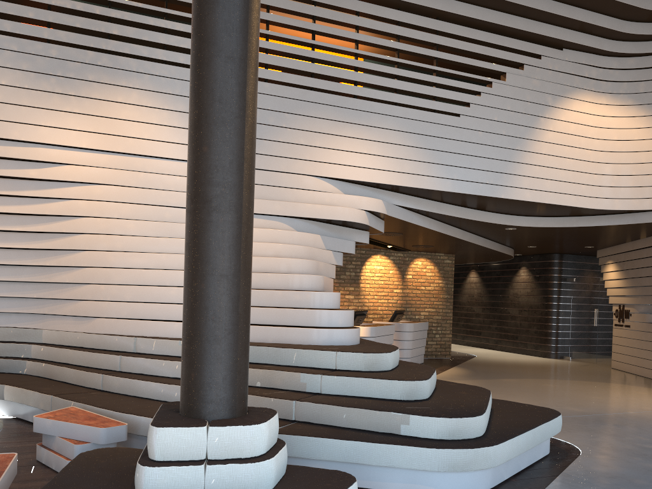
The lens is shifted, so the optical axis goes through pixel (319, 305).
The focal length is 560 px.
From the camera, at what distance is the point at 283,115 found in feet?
22.3

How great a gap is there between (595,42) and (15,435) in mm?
9147

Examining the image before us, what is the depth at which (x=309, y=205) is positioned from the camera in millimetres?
6854

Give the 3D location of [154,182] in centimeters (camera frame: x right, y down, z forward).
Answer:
(-184, -137, 626)

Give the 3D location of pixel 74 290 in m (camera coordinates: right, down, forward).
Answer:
(-2.69, -0.17, 6.15)

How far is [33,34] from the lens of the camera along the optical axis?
227 inches

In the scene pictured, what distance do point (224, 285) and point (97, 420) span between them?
209cm

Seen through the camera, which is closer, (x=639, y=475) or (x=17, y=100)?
(x=639, y=475)

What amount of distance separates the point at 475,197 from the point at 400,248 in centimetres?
435

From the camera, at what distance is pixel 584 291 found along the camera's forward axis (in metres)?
13.9

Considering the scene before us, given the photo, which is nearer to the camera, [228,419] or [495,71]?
[228,419]

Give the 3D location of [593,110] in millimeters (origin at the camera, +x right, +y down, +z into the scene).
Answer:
(4210, -2990, 8618)

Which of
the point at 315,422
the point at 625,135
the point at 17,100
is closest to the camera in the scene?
the point at 315,422

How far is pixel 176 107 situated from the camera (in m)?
6.32

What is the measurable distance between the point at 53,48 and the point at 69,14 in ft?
1.63

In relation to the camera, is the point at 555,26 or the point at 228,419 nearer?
the point at 228,419

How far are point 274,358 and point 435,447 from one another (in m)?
1.84

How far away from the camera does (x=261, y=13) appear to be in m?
6.71

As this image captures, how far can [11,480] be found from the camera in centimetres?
322

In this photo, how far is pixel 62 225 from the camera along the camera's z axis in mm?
6053

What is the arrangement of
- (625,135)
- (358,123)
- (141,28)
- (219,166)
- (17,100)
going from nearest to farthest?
1. (219,166)
2. (17,100)
3. (141,28)
4. (358,123)
5. (625,135)

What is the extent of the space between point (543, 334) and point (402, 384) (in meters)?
11.2

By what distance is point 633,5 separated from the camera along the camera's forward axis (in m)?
7.82
